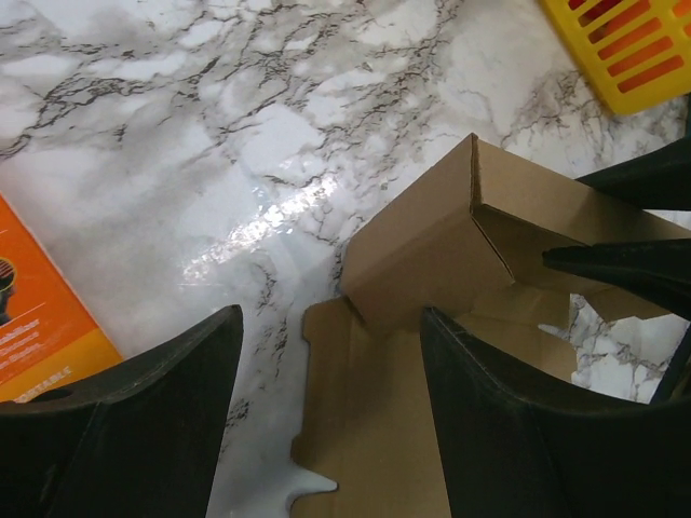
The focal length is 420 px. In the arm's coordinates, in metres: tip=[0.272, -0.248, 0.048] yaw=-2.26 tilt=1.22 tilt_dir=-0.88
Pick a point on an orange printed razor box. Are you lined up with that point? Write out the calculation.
Orange printed razor box: at (54, 345)
Spot straight below the gripper: (297, 330)
Offset right in the picture ≈ -0.082 m
Offset up in the picture ≈ -0.013 m
Picture right, in the arm's axes = (cos(yaw), sin(yaw)) = (cos(-2.26), sin(-2.26)) = (-0.636, -0.772)
Picture up, in the arm's axes = (-sin(yaw), cos(yaw)) = (0.772, -0.636)
Move = offset right × picture right + offset up × picture up = -0.082 × (-0.636, -0.772) + (-0.013) × (0.772, -0.636) = (0.042, 0.072) m
Target = tip + move = (0.272, -0.248) + (0.042, 0.072) = (0.314, -0.176) m
Distance to move = √(0.042² + 0.072²) = 0.083 m
Lined up (within 0.02 m)? 0.083 ≥ 0.02, so no
